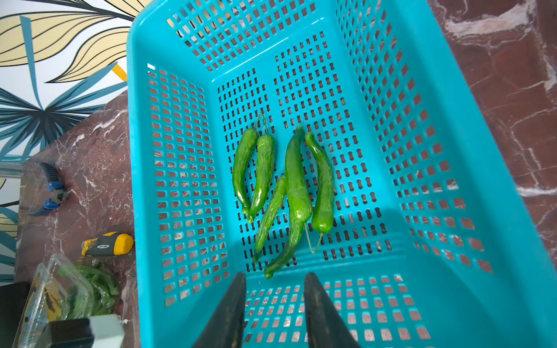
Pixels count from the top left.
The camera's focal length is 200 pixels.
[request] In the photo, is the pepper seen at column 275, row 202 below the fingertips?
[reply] no
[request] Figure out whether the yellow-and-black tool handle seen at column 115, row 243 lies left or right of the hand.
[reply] left
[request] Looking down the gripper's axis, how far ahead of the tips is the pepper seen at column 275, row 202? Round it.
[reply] approx. 12 centimeters
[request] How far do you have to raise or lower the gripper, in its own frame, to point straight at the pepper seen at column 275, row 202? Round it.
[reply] down: 4 centimeters
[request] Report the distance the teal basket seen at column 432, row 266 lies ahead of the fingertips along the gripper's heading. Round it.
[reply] approx. 4 centimeters
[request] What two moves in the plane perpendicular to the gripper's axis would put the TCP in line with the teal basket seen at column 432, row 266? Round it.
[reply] right: 12 centimeters; down: 4 centimeters
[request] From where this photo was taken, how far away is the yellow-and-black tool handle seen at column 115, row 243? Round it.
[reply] approx. 32 centimeters
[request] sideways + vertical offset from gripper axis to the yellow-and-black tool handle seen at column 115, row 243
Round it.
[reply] left: 26 centimeters; down: 16 centimeters
